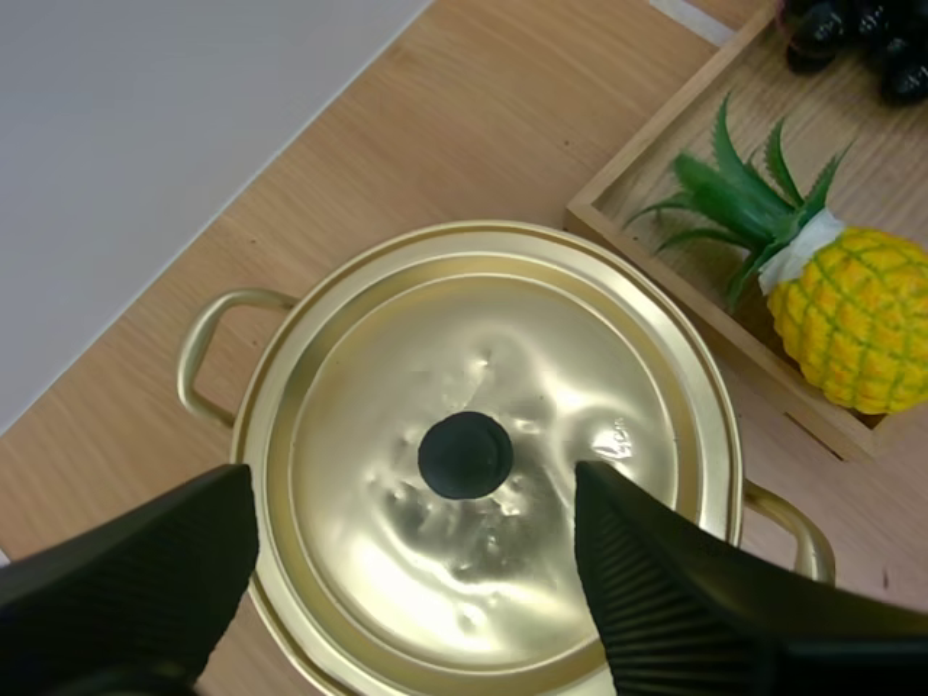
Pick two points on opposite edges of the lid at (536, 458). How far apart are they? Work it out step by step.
Real span ≈ 16.8 cm
Edge pixels: (237, 458), (738, 458)
Apparent span = 738 - 237 = 501 px
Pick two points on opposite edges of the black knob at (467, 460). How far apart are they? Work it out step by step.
Real span ≈ 2.6 cm
Edge pixels: (446, 419), (484, 494)
Apparent span = sqrt((484 - 446)^2 + (494 - 419)^2) = 84 px
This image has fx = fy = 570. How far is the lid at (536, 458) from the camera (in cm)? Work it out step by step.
Distance from the camera = focal length * real span / apparent span = 570 * 16.8 / 501 = 19.1 cm
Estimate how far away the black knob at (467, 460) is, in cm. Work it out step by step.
Distance from the camera = focal length * real span / apparent span = 570 * 2.6 / 84 = 17.6 cm
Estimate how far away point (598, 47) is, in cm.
29.4
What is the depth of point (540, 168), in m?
0.29
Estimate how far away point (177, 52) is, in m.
0.34
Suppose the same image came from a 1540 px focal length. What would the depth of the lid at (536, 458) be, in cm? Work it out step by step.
Distance from the camera = focal length * real span / apparent span = 1540 * 16.8 / 501 = 51.6 cm
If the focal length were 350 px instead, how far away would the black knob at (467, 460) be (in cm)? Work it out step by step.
Distance from the camera = focal length * real span / apparent span = 350 * 2.6 / 84 = 10.8 cm
